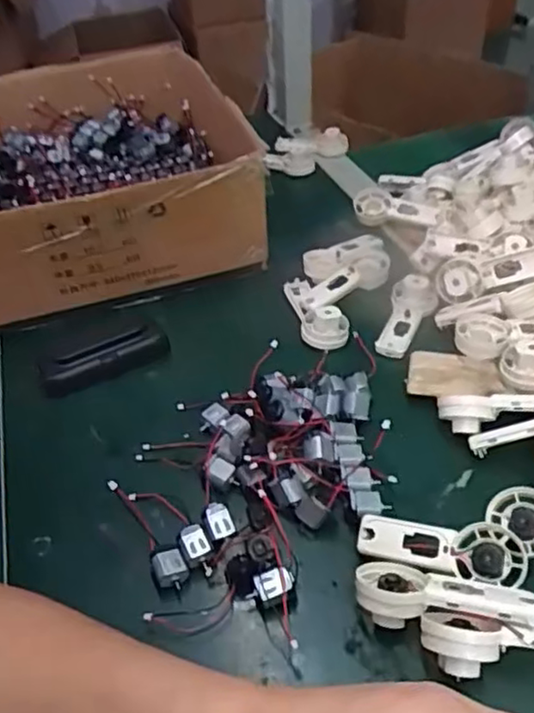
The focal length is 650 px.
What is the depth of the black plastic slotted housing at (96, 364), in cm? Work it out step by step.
Edges: (39, 378), (167, 336)
Physical span: about 11.3 cm
Span in pixels = sqrt((167 - 39)^2 + (378 - 336)^2) = 135 px
Distance from the camera = focal length * physical span / span in pixels = 650 * 11.3 / 135 = 54.4 cm
